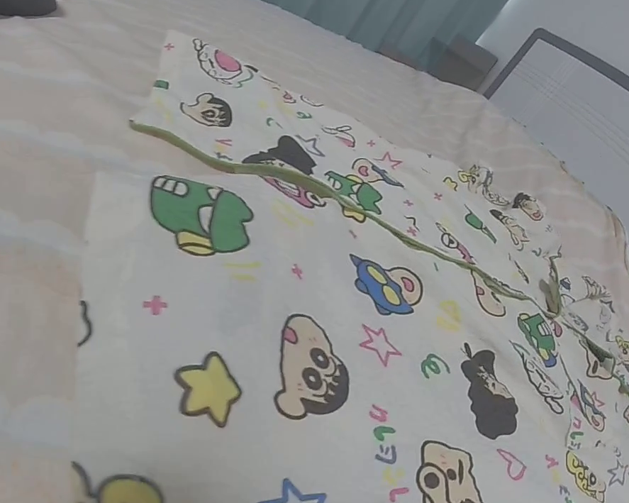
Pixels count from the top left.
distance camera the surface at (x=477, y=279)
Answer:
About 27.6 cm.
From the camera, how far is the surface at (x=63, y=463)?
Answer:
About 7.9 cm.
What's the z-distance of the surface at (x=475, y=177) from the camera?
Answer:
About 46.3 cm.
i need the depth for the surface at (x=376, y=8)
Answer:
About 149.4 cm.
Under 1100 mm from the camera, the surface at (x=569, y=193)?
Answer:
Yes.
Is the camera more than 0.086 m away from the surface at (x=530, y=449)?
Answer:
Yes.
